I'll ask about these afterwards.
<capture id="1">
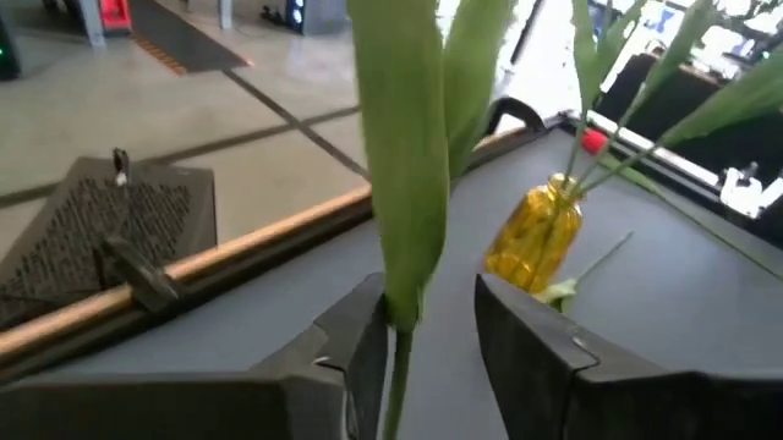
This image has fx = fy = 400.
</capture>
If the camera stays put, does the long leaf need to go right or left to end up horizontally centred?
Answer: left
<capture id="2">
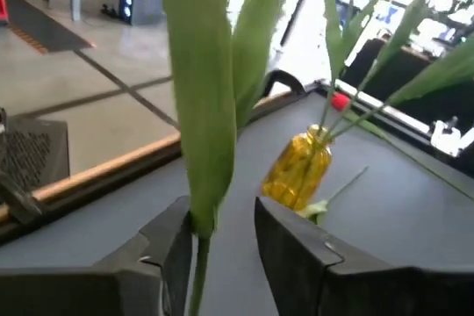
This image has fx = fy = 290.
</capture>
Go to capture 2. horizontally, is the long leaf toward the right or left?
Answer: right
